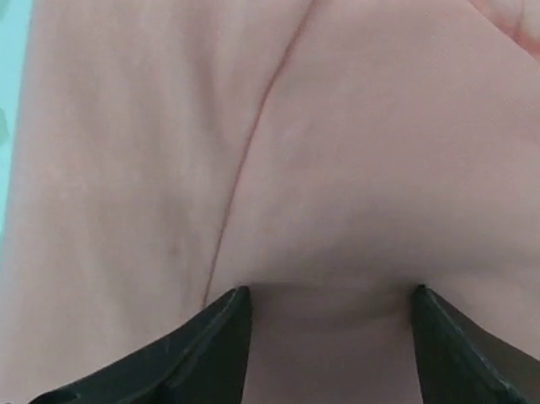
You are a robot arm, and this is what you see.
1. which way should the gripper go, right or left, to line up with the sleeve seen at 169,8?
left
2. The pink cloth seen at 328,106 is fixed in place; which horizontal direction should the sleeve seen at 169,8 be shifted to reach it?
right
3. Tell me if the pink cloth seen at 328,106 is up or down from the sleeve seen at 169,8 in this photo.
down
